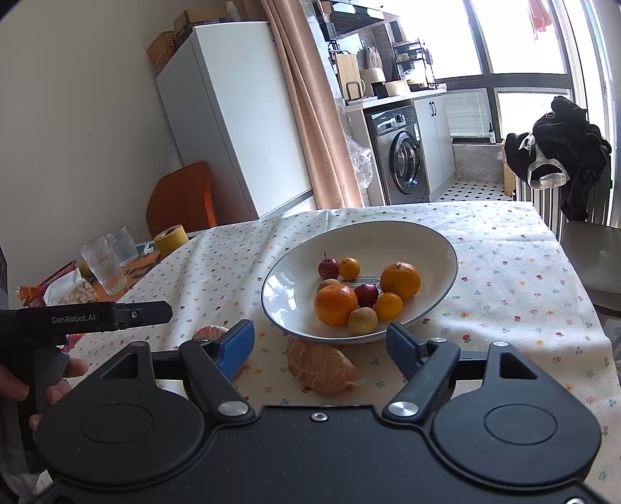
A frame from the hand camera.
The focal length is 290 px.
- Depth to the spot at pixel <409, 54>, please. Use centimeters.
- Its depth is about 216.7 cm.
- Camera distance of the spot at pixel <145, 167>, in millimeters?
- Somewhere near 1251 mm.
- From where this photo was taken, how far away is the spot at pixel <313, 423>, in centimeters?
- Close to 5.3 cm.
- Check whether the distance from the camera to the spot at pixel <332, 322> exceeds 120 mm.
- yes
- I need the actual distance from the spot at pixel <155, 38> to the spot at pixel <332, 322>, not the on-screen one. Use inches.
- Roughly 68.5 in in a straight line.
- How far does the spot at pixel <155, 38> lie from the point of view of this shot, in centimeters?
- 105.4 cm from the camera.
